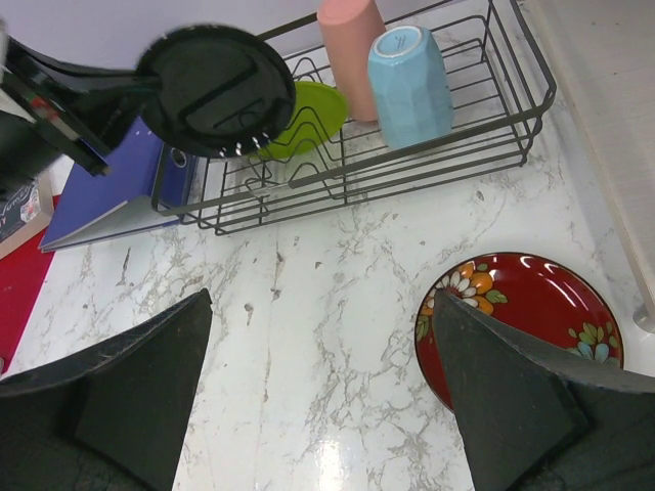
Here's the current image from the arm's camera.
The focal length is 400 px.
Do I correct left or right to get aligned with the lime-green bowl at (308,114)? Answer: The lime-green bowl at (308,114)? left.
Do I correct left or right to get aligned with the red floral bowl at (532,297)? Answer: The red floral bowl at (532,297)? right.
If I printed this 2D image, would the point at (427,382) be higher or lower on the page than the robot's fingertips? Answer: The point at (427,382) is lower in the 2D image.
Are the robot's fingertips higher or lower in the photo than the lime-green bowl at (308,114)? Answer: The robot's fingertips are lower in the photo.
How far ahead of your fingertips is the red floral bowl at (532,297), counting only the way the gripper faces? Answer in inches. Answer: The red floral bowl at (532,297) is 4.4 in ahead.
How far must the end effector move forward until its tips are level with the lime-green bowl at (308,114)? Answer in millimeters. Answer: Looks like 337 mm.
